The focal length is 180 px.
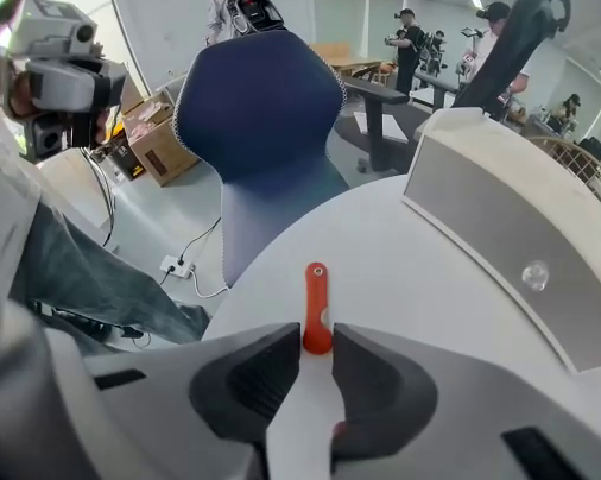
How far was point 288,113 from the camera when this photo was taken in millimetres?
433

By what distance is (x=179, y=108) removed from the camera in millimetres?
344

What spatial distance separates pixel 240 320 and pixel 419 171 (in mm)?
179

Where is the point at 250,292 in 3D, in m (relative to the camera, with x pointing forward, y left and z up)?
(0.133, 0.039, -0.040)

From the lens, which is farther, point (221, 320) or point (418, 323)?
point (221, 320)

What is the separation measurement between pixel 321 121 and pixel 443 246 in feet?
1.63

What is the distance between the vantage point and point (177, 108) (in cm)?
34.2

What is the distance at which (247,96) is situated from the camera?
38.1 centimetres

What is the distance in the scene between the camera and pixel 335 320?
0.12m

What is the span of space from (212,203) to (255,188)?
28.02 inches

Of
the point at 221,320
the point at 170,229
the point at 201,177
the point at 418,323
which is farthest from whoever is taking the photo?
the point at 201,177

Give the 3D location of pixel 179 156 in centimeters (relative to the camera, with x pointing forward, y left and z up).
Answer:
(122.6, 97.0, 65.4)

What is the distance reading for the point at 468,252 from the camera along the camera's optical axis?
106mm

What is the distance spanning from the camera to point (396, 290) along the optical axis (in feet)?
0.37

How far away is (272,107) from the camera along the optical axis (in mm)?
414

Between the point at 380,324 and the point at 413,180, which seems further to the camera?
the point at 413,180

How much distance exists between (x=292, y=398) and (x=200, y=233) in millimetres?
1074
